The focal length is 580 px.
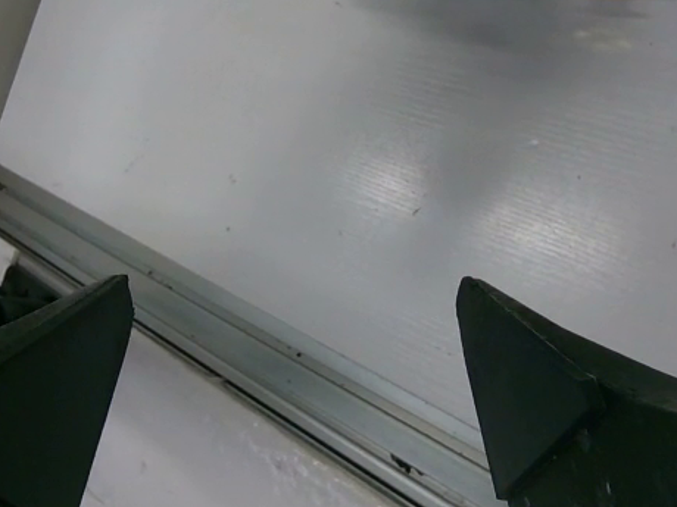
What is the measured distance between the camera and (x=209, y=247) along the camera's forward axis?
469 millimetres

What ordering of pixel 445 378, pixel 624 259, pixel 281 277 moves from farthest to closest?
pixel 281 277 > pixel 445 378 > pixel 624 259

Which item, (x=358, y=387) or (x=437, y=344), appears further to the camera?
(x=358, y=387)

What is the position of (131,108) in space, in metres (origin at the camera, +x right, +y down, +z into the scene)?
(-0.200, -0.140, 0.541)

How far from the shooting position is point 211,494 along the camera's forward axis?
0.432m

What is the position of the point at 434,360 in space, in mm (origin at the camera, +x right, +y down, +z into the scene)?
(59, 66, 364)

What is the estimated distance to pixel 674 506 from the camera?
6.4cm

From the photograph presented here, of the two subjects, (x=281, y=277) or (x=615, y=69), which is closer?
(x=615, y=69)

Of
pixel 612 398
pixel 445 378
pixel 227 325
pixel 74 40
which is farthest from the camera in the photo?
pixel 74 40

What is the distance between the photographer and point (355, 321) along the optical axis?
39.4 cm

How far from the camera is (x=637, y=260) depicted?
31.2 centimetres

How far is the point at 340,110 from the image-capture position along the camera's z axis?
41.9cm

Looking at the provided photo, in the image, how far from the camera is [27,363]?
96 millimetres

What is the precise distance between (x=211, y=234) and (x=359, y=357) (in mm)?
166

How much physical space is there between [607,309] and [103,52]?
1.720ft

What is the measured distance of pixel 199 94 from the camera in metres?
0.495

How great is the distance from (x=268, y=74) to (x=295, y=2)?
6.2cm

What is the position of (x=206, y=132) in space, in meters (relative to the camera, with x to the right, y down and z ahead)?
(-0.113, -0.103, 0.486)

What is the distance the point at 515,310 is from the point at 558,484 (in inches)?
1.42

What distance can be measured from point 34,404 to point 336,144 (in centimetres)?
33.9

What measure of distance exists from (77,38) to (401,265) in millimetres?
463

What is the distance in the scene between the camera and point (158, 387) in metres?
0.469

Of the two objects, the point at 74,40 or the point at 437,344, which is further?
the point at 74,40
